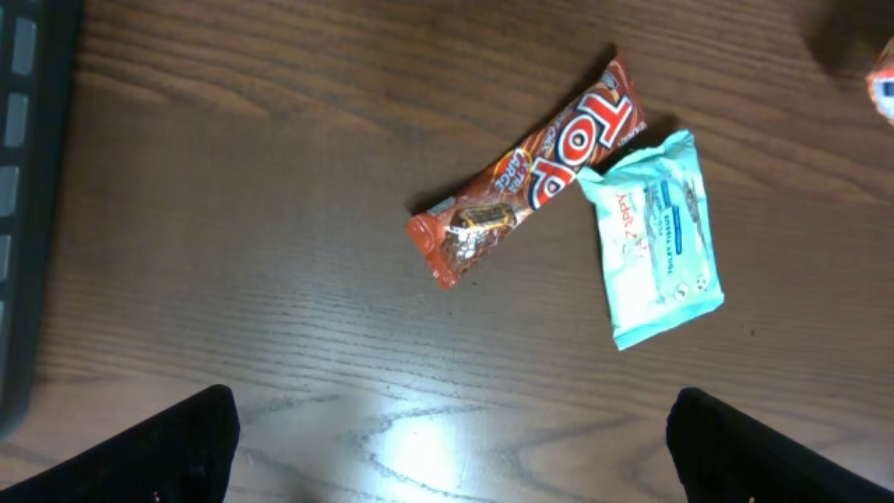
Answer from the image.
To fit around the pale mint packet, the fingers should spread 7.0 cm.
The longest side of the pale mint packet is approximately 12.1 cm.
